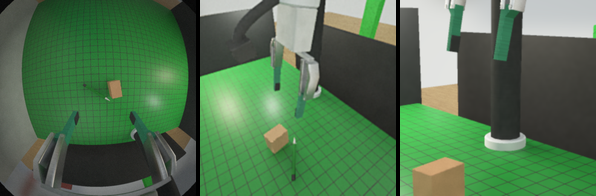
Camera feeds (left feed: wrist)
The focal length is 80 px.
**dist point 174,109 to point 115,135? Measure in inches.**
18.7 inches

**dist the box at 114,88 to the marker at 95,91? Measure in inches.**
3.7 inches

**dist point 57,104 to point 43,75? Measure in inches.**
6.6 inches

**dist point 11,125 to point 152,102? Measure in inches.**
31.4 inches

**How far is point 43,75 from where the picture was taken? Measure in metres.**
0.336 metres

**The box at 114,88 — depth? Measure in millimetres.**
290 millimetres

